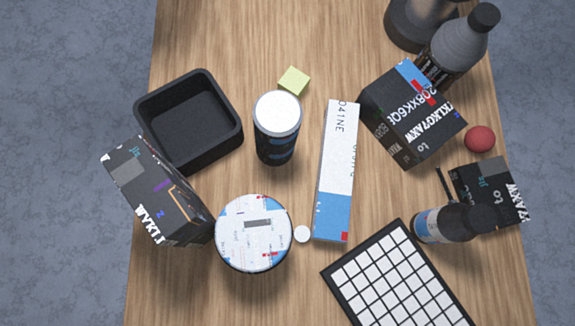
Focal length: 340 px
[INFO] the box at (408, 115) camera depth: 17 inches.
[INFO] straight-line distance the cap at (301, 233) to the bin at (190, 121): 9 inches.
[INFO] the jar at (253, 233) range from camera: 14 inches.
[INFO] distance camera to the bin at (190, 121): 19 inches.
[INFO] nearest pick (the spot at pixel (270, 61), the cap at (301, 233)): The cap at (301, 233).
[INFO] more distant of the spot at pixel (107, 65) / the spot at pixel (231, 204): The spot at pixel (107, 65).
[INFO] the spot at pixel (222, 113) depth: 19 inches.
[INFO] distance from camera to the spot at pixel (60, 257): 41 inches.
